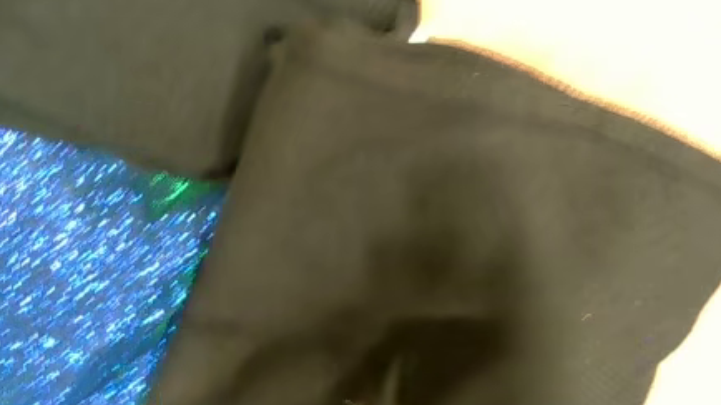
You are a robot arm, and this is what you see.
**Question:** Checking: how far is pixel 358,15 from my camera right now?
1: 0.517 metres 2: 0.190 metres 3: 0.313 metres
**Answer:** 2

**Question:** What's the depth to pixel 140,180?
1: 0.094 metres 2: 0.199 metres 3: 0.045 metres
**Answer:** 2

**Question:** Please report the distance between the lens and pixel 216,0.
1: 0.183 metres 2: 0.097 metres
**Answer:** 1

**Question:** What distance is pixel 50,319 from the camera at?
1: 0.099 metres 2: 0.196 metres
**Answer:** 2

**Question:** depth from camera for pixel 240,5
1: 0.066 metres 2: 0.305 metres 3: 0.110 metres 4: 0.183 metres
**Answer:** 4

